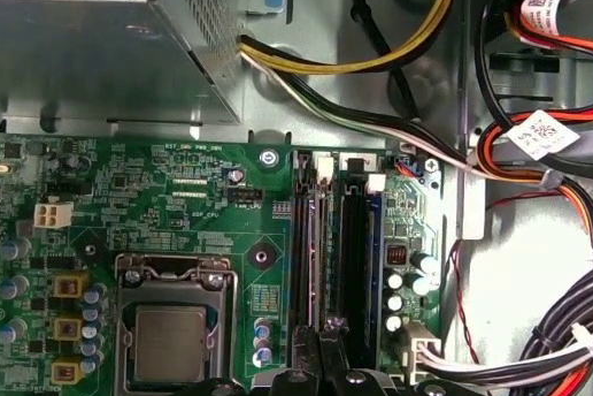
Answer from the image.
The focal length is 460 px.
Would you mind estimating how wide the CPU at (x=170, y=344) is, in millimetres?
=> about 30 mm
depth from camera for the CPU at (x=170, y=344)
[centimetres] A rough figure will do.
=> about 19 cm
